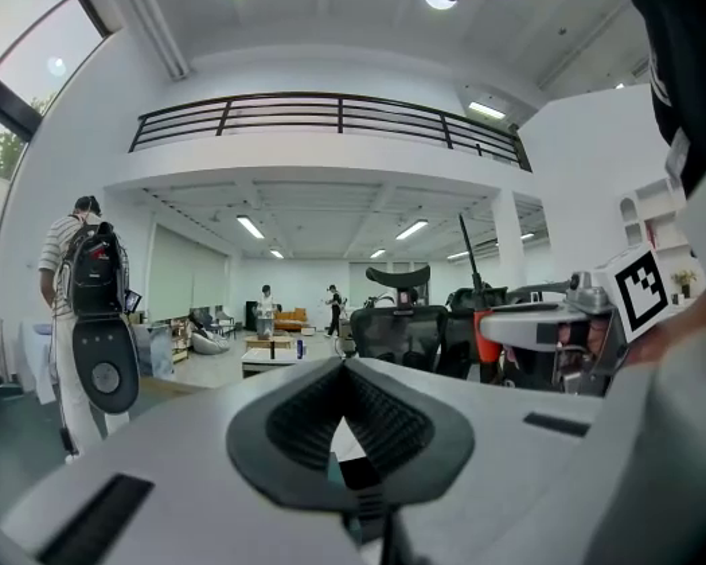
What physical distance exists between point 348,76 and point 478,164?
2506 millimetres

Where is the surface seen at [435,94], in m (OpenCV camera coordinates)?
(1.528, -3.313, 2.627)

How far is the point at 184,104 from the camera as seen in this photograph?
1.737 m

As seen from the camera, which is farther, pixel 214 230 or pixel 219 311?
pixel 219 311

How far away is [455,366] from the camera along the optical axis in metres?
1.318

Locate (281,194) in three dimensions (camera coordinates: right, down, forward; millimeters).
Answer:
(-1141, -1403, 2941)

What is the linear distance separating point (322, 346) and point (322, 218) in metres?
3.164

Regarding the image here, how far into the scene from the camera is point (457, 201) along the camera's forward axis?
10.659 feet

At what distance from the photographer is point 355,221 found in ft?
13.238

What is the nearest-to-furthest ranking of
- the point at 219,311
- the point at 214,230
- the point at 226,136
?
1. the point at 226,136
2. the point at 214,230
3. the point at 219,311

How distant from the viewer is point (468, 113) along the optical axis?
4.012 meters

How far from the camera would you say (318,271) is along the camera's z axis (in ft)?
22.519

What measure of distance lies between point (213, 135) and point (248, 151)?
80.3cm

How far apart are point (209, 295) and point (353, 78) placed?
6.281 meters

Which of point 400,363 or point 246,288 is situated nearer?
point 400,363

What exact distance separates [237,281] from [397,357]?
22.100 feet

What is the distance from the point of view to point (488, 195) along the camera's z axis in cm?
267.1

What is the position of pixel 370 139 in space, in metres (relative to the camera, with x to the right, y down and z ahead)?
(0.219, -1.660, 2.021)

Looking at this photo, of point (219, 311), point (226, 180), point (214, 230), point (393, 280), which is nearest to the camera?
point (393, 280)

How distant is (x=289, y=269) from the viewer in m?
6.760

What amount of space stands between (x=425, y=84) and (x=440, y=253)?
16.157ft

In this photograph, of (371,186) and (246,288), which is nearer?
(371,186)

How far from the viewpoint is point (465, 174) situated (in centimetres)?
223.1
